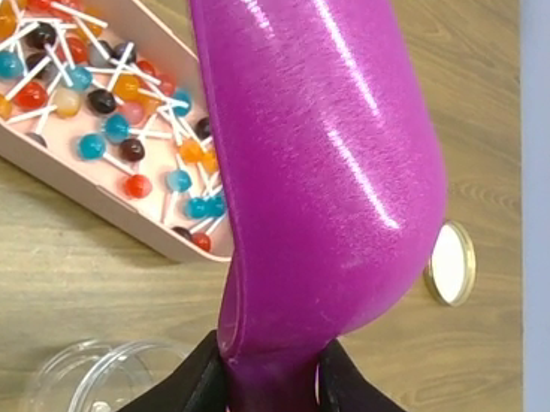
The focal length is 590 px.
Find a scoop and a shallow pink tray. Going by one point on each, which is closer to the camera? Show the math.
Scoop: pixel (328, 148), depth ≈ 9.4 cm
Shallow pink tray: pixel (88, 181), depth ≈ 28.2 cm
Depths: 9.4 < 28.2
Closer: scoop
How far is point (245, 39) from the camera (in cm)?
8.4
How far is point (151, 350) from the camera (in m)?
0.35
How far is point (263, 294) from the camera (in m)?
0.11
